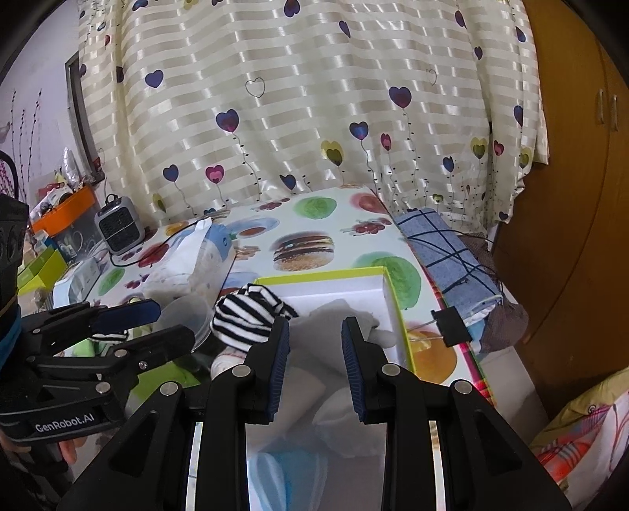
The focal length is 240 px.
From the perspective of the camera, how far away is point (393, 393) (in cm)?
6.8

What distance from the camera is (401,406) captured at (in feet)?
0.195

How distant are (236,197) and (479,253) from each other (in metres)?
0.699

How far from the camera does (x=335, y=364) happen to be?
0.572ft

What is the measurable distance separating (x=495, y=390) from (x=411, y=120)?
99.3 centimetres

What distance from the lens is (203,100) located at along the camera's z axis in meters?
0.459

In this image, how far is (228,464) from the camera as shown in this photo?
40 millimetres

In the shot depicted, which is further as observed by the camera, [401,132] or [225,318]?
[401,132]

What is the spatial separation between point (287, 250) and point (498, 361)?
98.8 cm

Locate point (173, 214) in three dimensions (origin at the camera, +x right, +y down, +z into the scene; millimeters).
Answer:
(-394, -140, 595)

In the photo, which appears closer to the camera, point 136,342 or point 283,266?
point 136,342

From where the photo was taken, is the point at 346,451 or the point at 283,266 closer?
the point at 346,451

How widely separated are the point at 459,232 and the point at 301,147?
0.513 meters

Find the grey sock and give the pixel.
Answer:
(342, 315)

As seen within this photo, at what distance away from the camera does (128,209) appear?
1.485 ft

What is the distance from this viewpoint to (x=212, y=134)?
1.716 feet

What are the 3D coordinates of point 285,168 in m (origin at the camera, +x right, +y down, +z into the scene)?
(-0.069, -0.245, 0.590)

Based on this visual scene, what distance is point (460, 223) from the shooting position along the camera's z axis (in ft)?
2.290
